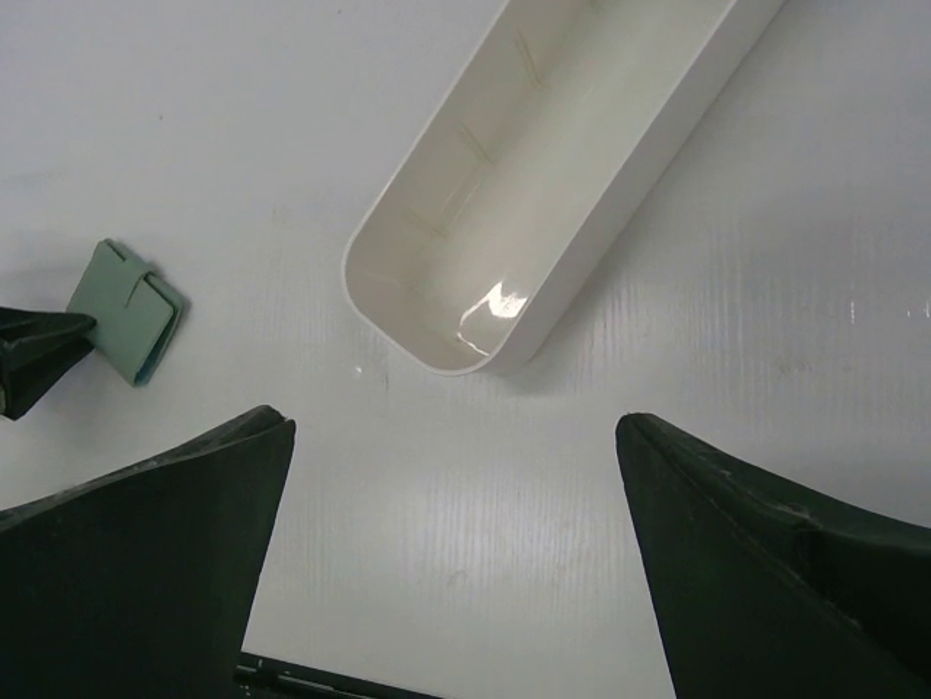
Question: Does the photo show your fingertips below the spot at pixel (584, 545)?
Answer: no

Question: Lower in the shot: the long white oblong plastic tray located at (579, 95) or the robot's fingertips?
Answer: the robot's fingertips

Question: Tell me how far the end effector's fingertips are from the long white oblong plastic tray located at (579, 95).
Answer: 0.266 metres

